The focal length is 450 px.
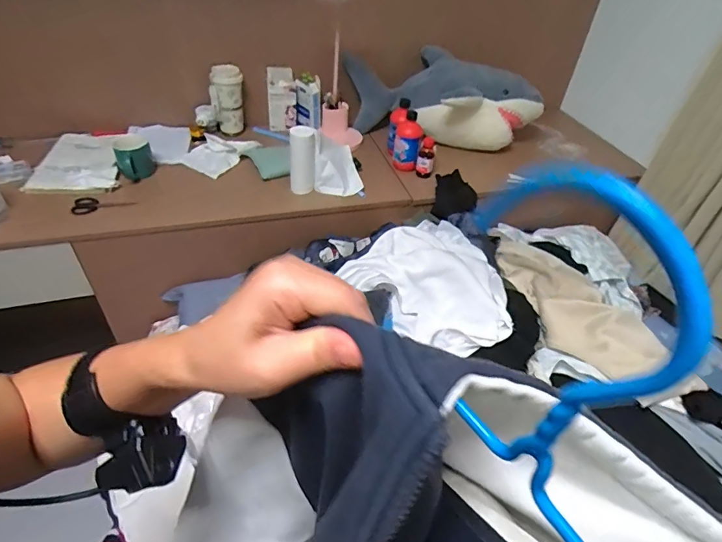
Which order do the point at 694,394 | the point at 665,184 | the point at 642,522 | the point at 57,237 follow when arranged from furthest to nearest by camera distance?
the point at 665,184 > the point at 57,237 > the point at 694,394 > the point at 642,522

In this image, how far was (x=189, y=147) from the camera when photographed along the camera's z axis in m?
1.253

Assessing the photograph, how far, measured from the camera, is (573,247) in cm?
124.4

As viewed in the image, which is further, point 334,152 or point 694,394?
point 334,152

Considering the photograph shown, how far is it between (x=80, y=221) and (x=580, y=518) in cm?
108.9

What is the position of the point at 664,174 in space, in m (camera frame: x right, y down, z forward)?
(0.842, -0.267, 1.237)

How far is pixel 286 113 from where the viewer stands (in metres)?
1.338

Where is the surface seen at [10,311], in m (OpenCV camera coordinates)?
(-0.816, 0.093, 1.043)

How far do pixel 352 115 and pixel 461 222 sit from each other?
0.494 meters

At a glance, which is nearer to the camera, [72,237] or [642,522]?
[642,522]

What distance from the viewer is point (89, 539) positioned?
0.783 metres

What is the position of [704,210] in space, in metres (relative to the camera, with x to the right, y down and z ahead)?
(0.884, -0.156, 1.150)

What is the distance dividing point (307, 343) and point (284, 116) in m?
1.240

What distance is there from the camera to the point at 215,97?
1.254m

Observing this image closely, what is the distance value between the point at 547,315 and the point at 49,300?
112.3cm

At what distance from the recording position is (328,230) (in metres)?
1.172

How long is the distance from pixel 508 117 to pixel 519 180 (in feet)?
0.678

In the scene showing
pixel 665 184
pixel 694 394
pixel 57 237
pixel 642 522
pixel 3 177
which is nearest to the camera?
pixel 642 522

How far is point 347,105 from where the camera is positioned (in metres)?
1.328

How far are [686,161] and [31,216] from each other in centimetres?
159.9

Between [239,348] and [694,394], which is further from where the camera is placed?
[694,394]

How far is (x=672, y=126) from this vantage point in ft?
4.029

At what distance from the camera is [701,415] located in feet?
2.534
